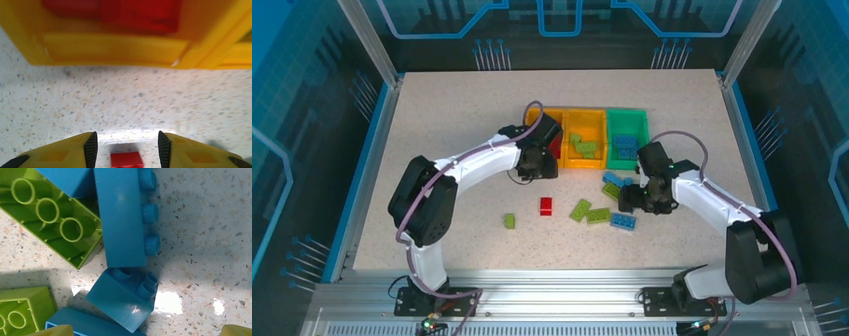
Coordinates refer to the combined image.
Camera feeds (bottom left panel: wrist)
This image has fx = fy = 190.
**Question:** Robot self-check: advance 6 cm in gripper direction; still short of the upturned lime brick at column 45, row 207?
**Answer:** No.

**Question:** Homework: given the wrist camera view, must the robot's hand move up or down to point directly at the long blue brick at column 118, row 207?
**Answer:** Up.

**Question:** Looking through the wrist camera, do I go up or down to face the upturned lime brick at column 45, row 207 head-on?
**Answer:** Up.

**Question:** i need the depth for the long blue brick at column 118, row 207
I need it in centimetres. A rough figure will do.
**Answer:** Approx. 8 cm.

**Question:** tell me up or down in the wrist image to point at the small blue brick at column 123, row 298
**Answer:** Up.

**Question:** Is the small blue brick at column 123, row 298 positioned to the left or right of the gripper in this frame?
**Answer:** Left.

